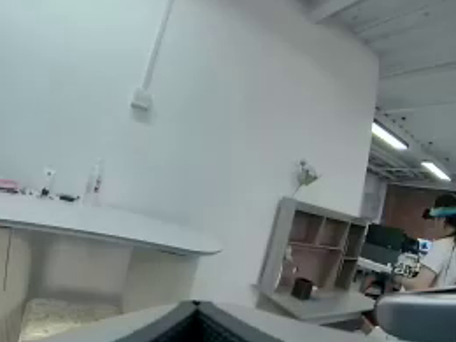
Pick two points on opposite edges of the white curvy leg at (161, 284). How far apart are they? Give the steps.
Actual span ~ 25.1 cm
Edges: (127, 279), (189, 289)
Apparent span = sqrt((189 - 127)**2 + (289 - 279)**2) = 63 px
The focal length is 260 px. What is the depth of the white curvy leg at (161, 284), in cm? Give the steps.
Distance = focal length * actual span / apparent span = 260 * 25.1 / 63 = 103.6 cm
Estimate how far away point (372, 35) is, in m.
1.877
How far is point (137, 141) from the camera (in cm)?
133.7
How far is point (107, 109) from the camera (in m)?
1.271
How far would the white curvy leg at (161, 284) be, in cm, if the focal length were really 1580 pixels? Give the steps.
Distance = focal length * actual span / apparent span = 1580 * 25.1 / 63 = 629.5 cm
